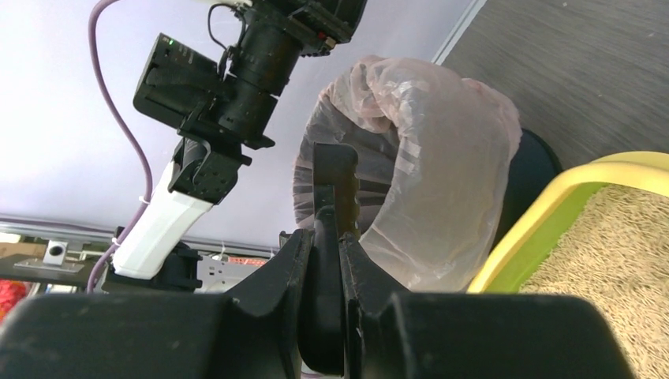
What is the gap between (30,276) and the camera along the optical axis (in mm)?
718

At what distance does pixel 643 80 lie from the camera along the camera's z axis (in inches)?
14.50

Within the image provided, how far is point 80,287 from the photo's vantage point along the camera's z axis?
2.422 ft

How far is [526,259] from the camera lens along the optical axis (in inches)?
15.22

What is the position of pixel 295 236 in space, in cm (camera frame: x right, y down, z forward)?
(-1.3, 1.6, 13.0)

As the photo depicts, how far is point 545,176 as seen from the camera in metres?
0.431

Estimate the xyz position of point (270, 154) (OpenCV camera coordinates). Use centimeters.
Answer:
(-13.9, -9.1, 79.2)

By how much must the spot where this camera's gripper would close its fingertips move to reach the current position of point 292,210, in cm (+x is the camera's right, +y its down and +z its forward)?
(-10.1, 2.8, 78.7)

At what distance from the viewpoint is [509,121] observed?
14.52 inches

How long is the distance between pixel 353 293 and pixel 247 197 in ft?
2.671

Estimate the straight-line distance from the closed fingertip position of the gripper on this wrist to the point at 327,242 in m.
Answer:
0.017

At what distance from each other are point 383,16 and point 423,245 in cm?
51.1

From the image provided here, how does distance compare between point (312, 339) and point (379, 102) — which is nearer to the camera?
point (312, 339)

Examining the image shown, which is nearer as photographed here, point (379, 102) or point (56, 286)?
point (379, 102)

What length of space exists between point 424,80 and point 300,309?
26.2cm

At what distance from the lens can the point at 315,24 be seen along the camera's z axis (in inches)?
11.90

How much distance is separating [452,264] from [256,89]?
250mm

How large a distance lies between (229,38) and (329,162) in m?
0.509

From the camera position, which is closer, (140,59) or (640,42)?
(640,42)

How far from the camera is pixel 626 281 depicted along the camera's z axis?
334mm

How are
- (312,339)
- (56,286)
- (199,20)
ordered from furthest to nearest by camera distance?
(56,286) > (199,20) > (312,339)

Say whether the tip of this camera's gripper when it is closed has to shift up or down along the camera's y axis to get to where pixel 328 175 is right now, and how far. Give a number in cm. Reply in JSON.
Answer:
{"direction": "up", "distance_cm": 2.8}

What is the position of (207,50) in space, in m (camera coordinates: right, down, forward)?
(-0.219, -0.257, 0.607)

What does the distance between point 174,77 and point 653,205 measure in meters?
0.451

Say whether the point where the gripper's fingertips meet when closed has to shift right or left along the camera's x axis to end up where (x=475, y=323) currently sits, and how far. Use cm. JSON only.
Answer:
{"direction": "right", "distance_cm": 1.7}

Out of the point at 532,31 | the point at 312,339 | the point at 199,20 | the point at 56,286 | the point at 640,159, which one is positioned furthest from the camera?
the point at 56,286

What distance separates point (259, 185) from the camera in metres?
0.849
